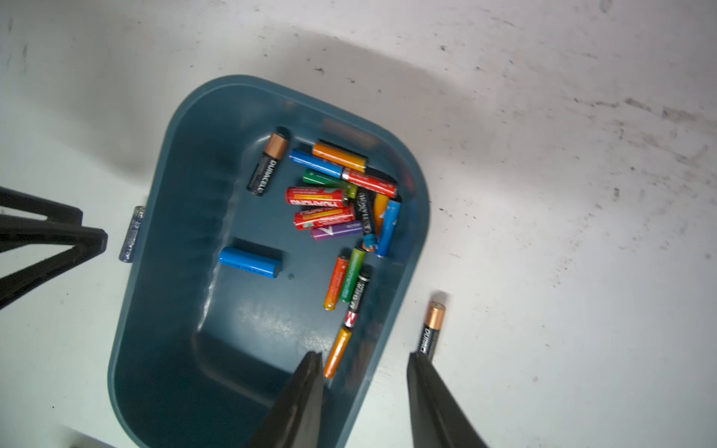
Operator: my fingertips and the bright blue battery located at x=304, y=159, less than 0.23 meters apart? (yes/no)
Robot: yes
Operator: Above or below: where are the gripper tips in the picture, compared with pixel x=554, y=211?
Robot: below
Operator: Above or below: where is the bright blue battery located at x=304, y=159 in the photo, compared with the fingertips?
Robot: above
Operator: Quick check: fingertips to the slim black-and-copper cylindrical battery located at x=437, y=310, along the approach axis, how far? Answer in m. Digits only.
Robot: 0.085
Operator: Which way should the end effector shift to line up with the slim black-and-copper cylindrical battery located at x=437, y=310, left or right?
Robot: right
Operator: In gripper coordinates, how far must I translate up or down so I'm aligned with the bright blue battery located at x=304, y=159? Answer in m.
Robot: 0.042 up
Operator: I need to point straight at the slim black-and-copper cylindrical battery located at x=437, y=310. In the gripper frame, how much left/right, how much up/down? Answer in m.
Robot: 0.060 right, 0.056 down
